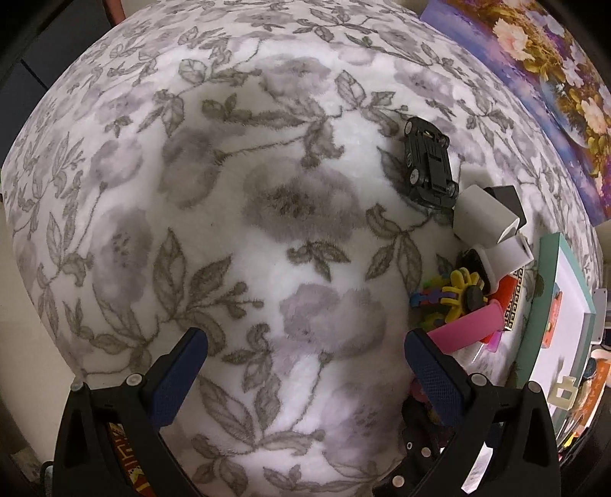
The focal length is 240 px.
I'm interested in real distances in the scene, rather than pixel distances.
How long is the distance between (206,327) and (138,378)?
0.214 feet

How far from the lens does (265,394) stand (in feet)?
0.411

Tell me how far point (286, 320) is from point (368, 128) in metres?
0.147

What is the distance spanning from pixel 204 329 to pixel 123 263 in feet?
0.243

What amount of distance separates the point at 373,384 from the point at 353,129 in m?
0.176

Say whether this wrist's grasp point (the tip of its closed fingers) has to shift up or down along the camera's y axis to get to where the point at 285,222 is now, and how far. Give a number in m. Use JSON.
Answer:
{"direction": "up", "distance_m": 0.059}

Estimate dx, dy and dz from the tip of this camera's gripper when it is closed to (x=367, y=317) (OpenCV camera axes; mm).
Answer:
(39, -2, 6)

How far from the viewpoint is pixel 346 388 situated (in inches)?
5.14

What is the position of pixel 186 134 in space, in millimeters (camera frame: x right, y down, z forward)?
(-85, -92, 135)

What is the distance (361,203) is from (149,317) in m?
0.154

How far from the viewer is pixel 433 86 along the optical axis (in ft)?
0.539

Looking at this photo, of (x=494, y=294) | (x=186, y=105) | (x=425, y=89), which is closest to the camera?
(x=494, y=294)

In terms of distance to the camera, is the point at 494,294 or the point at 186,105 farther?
the point at 186,105

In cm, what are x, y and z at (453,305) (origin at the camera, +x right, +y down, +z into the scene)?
(8.0, 2.3, 10.7)

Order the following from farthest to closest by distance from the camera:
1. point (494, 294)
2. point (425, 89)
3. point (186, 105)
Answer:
point (425, 89) > point (186, 105) > point (494, 294)

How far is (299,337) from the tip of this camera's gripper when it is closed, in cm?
0.9

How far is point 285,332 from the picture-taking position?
0.131 m

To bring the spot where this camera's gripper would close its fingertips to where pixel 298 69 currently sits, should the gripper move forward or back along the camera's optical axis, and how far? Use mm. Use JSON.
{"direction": "forward", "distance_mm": 19}

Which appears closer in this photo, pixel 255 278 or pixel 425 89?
pixel 255 278

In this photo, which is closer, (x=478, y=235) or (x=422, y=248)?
(x=478, y=235)

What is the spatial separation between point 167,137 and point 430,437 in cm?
26.5

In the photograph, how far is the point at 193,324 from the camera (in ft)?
0.412

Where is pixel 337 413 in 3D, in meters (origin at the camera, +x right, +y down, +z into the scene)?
(0.021, 0.097, 0.128)

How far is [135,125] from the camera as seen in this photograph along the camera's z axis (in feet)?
0.431

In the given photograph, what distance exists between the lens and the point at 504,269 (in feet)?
0.330

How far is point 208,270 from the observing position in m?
0.130

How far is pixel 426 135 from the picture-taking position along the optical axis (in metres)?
0.133
